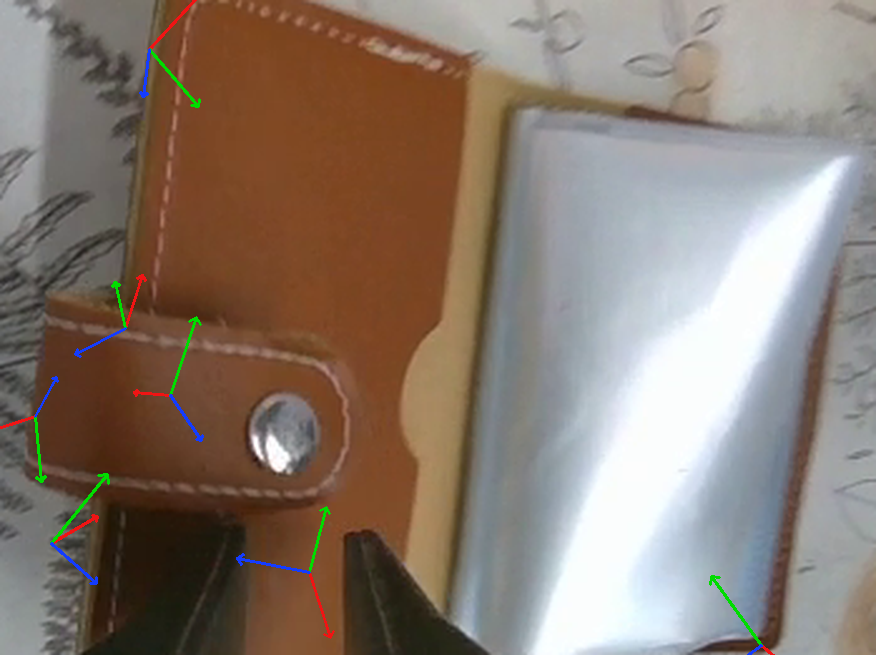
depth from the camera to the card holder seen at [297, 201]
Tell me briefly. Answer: Close to 0.152 meters.
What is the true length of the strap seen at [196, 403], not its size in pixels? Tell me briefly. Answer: Maybe 0.039 meters.
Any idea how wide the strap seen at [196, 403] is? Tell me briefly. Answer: Looks like 0.023 meters.
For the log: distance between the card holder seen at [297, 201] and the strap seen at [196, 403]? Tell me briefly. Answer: Approximately 0.039 meters.
